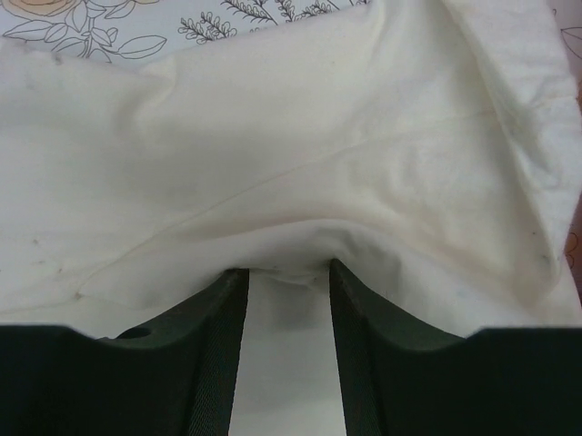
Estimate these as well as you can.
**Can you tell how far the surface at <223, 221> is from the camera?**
~15.5 centimeters

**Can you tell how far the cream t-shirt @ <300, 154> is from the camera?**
~15.8 centimeters

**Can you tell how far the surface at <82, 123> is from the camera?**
~14.2 centimeters

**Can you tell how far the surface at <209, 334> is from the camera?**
~7.9 centimeters

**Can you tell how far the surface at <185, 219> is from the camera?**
~15.7 centimeters

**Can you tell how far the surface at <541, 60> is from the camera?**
~15.0 centimeters

